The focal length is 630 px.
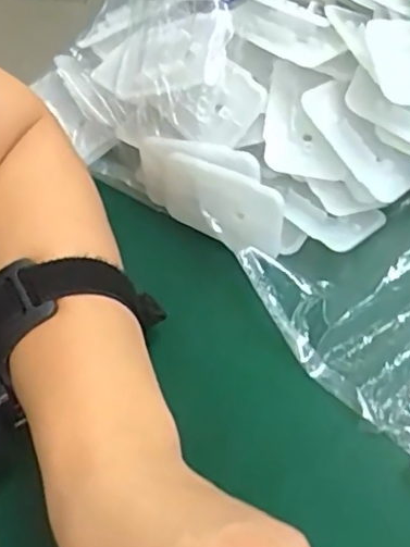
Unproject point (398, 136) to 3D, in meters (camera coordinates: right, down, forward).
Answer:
(0.097, -0.069, 0.300)

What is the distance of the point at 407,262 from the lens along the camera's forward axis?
0.297 meters

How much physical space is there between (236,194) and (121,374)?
0.106 m

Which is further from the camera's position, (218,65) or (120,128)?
(120,128)

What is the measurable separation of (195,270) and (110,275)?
0.211 feet

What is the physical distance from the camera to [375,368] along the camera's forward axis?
0.285m

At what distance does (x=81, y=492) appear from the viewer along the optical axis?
21.9cm

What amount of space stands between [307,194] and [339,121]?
0.132 feet

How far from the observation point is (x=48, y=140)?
317 millimetres

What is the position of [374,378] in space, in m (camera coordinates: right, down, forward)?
(0.079, 0.048, 0.283)

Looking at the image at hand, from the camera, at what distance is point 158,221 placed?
354 millimetres

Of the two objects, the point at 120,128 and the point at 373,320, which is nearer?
the point at 373,320

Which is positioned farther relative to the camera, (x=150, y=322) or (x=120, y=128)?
(x=120, y=128)

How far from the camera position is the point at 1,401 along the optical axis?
0.929ft

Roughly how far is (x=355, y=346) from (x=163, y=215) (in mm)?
129

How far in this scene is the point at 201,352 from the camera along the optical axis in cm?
32.1

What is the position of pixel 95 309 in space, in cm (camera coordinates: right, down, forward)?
(-4.4, 1.4, 27.1)

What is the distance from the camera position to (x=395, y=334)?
0.293 m

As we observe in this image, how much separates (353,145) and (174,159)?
0.091 m

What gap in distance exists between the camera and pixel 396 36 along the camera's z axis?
0.294m

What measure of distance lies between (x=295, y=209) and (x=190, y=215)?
56 millimetres
